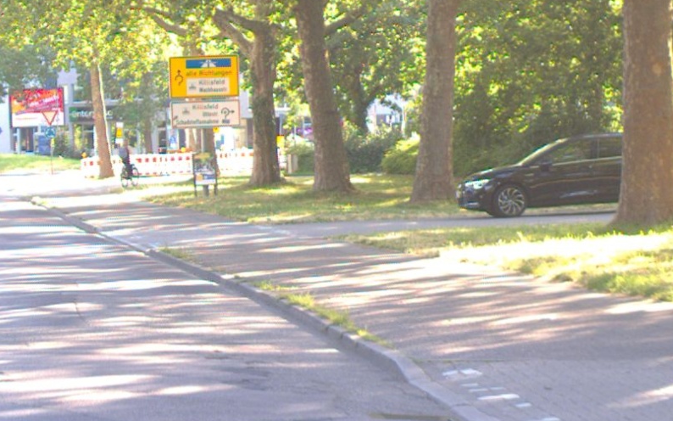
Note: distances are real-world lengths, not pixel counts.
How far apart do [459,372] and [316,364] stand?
230 cm

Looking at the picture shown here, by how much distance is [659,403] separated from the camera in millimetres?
18329

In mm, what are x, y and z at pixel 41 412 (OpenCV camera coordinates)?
(-1832, 1248, 18033)

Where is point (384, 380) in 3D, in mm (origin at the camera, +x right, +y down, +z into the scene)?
(352, 1251, 21657)

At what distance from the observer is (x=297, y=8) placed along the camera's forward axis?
73773 millimetres

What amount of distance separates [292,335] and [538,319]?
7.36ft

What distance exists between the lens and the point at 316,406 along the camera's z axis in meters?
18.8

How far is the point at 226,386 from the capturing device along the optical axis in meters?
20.2

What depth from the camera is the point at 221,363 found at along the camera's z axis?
22.7m

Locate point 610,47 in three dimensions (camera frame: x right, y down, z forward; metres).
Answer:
(7.39, -4.34, 78.71)

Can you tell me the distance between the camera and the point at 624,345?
22487 mm

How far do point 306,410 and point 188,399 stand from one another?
3.01 feet

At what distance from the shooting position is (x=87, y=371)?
70.0 ft

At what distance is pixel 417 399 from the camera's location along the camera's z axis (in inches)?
789

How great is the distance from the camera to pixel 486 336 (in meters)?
24.4
